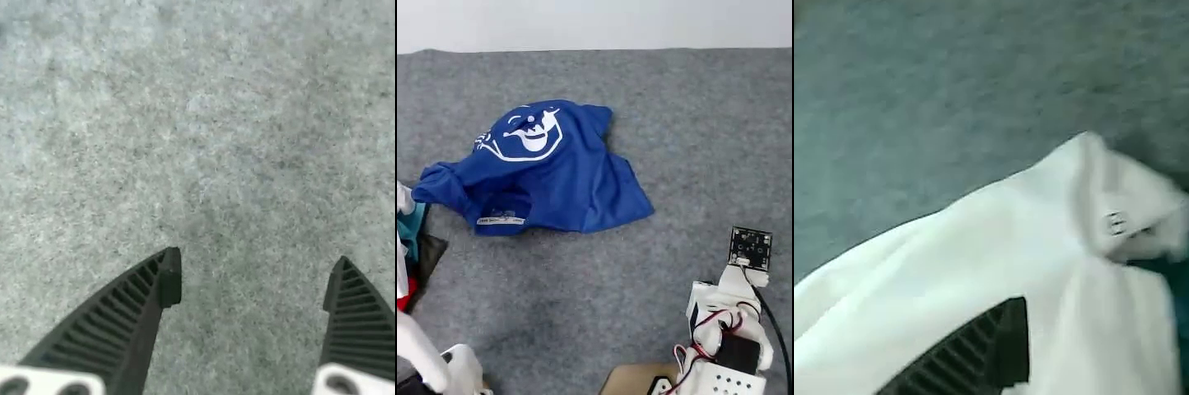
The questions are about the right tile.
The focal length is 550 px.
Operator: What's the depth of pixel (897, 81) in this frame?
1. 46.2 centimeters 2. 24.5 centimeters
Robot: 1
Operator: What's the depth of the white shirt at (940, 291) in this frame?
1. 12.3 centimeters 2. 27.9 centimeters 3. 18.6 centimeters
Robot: 2
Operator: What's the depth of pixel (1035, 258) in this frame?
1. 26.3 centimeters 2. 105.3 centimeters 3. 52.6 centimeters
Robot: 1
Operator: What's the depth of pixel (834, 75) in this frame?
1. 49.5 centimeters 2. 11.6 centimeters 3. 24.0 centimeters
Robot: 1
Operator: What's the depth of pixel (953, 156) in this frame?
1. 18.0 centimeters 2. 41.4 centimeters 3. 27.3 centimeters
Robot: 2
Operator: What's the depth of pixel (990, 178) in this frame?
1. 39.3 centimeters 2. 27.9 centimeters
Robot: 1
